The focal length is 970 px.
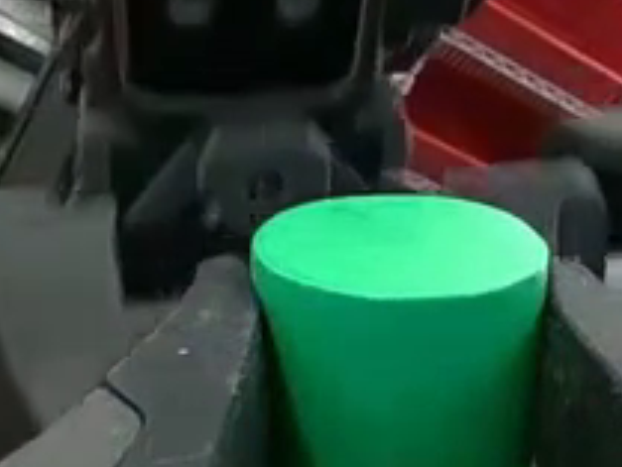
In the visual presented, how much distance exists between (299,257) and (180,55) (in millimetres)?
88

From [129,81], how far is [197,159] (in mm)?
19

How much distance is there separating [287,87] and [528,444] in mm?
101

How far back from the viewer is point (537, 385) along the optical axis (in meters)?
0.097

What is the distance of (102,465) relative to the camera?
64 mm

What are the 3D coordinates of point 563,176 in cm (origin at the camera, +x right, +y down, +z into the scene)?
(4.5, -1.0, 17.3)

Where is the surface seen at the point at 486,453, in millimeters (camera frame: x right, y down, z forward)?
(17, 21, 96)

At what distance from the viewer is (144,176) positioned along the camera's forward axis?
0.177 metres

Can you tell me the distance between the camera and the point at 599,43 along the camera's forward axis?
2.236m

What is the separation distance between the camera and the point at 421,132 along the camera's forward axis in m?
2.246

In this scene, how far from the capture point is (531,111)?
225.5cm

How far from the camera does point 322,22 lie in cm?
17.7

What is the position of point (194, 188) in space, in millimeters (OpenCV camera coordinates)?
(-21, -8, 175)

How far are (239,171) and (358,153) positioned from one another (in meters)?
0.028

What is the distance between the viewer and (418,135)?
221.8cm

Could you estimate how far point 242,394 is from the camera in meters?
0.081

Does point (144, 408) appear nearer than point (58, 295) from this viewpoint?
Yes

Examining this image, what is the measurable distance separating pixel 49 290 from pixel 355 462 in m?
0.068

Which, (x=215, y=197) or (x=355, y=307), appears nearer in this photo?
(x=355, y=307)
